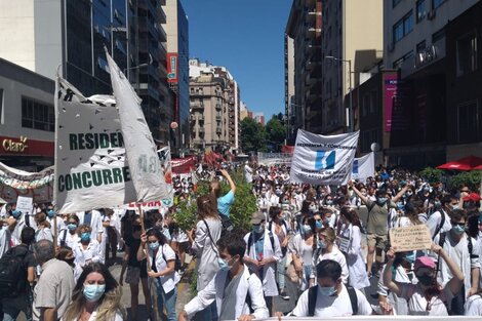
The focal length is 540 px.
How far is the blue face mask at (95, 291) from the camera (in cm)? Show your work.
Edge pixels: (82, 291), (104, 291)
Real size: about 16.6 cm
Size in pixels = 104 - 82 = 22 px
Depth = focal length * real size / size in pixels = 540 * 16.6 / 22 = 407.5 cm
